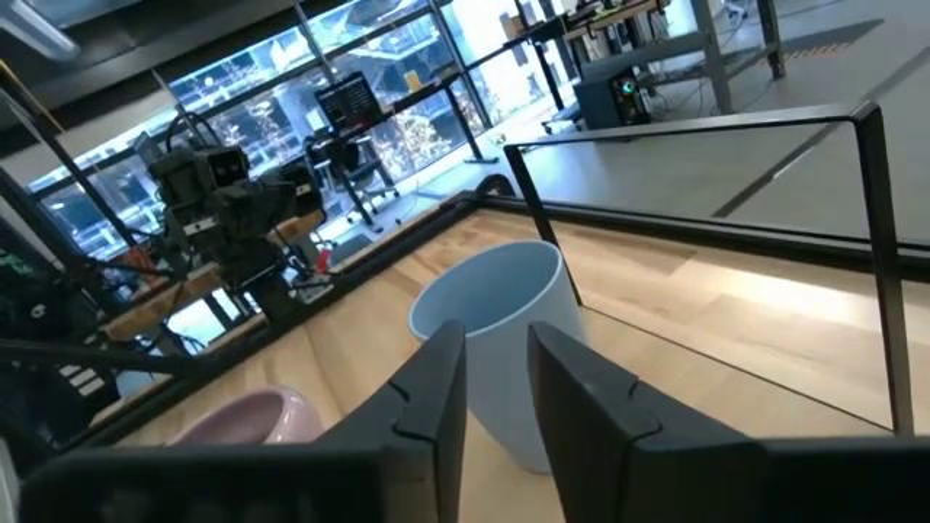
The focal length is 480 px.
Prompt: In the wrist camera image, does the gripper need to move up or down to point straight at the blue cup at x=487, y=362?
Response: Go down.

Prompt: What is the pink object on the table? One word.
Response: Bowl

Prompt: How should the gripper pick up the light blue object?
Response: Pinch its rim or sides gently

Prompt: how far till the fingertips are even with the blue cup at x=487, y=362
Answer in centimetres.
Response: 7.8 cm.

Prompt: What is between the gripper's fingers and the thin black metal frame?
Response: A light blue cup

